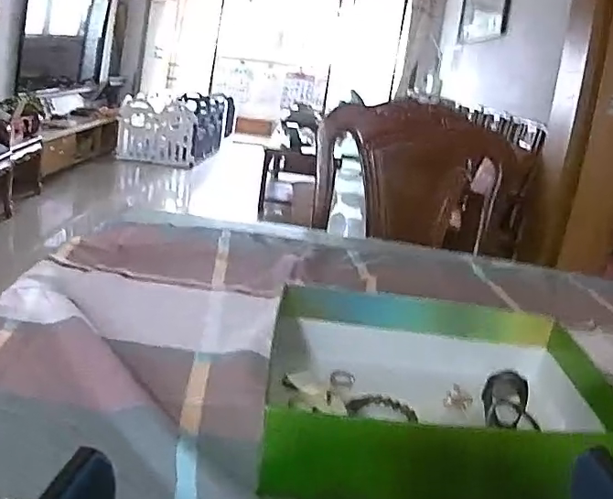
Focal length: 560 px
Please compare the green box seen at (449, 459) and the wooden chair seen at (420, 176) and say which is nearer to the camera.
The green box.
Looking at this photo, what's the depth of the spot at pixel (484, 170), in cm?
About 119.2 cm.
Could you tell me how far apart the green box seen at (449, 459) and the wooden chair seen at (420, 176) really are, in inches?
About 36.8 in.
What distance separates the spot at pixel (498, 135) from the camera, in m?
About 1.180 m.
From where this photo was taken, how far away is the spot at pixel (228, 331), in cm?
About 55.2 cm.
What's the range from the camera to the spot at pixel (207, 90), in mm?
About 5580 mm.
